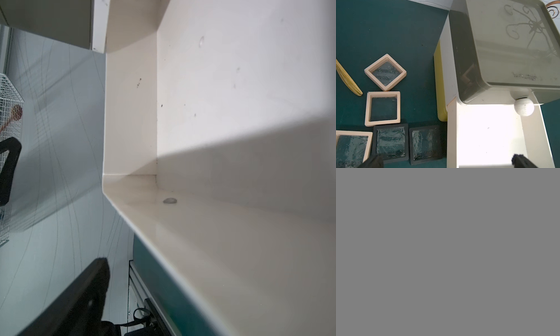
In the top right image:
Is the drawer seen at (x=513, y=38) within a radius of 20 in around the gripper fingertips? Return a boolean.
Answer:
True
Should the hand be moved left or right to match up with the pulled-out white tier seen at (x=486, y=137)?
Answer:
Right
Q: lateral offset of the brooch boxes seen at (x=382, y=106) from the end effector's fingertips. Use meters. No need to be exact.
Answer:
0.15 m left
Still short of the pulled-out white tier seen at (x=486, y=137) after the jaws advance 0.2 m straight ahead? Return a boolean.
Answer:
False
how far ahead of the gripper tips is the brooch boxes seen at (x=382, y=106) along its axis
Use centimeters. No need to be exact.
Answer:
Around 20 cm
